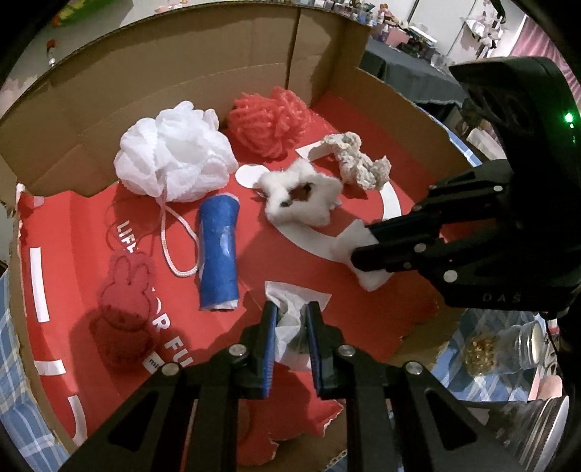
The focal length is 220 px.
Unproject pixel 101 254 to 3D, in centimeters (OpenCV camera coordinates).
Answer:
(-15.1, 0.2, 12.9)

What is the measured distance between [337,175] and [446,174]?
11.5 cm

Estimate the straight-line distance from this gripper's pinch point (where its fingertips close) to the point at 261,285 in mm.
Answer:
27

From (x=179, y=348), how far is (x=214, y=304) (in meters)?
0.04

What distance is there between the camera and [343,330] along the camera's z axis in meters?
0.14

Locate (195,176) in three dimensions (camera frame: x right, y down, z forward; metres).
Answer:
(-0.060, -0.047, 0.125)

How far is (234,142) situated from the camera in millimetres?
194

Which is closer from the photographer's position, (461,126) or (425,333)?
(425,333)

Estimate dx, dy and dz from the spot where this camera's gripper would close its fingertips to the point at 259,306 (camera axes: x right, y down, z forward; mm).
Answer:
(-20, 0, 7)

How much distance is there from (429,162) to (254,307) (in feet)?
0.70

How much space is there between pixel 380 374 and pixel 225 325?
0.10m

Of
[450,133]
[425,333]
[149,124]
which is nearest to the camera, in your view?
[149,124]

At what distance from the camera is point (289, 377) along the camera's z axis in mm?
120

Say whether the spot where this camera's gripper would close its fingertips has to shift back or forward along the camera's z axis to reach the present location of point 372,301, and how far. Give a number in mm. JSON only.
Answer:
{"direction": "forward", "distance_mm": 20}

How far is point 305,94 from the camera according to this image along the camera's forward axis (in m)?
0.22

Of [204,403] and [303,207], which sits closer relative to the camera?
[204,403]

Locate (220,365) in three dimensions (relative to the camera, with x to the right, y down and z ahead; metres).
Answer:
(-0.025, 0.041, 0.070)

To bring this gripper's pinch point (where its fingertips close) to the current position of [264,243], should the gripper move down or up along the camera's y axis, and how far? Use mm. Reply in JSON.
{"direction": "up", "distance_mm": 41}

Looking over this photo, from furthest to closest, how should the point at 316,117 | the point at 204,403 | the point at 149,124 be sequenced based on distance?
1. the point at 316,117
2. the point at 149,124
3. the point at 204,403

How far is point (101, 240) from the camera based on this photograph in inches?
5.27

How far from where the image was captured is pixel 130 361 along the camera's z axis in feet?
0.30

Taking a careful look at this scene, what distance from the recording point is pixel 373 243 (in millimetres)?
144

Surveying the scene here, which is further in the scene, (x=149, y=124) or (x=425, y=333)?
(x=425, y=333)

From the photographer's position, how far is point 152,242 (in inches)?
5.62

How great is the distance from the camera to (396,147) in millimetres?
205

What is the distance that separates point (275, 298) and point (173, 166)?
0.10 metres

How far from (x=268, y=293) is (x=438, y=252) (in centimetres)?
9.5
